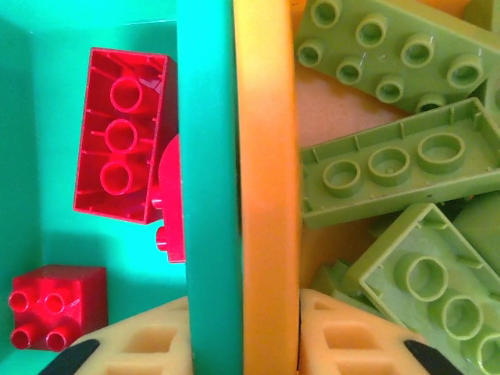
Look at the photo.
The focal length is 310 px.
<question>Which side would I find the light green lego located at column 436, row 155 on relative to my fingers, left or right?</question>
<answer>Right, judging by the image.</answer>
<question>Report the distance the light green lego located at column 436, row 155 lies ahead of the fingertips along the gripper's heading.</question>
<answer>Close to 22 mm.</answer>
